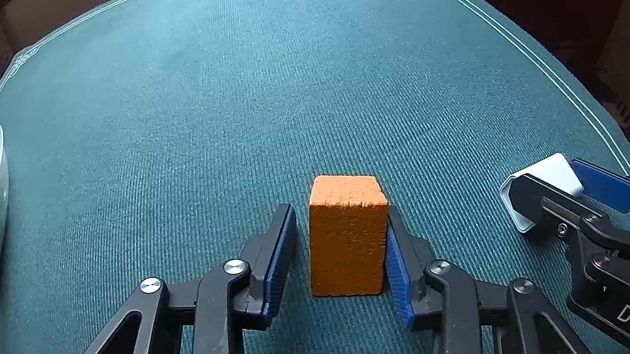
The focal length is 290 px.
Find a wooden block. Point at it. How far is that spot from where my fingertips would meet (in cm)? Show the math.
Where the fingertips would meet: pixel (334, 211), depth ≈ 13.1 cm
Wooden block: pixel (349, 207), depth ≈ 10.1 cm
Ahead = object depth - fingertip depth = 10.1 - 13.1 = -3.0 cm
Right of the fingertips ≈ 0.5 cm
Down from the fingertips ≈ -0.9 cm
Straight-line distance = √(ahead² + right² + down²) = √((-3.0)² + 0.5² + (-0.9)²) = 3.2 cm
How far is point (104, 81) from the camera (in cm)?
19.4
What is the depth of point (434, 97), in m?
0.183
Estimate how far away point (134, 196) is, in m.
0.130
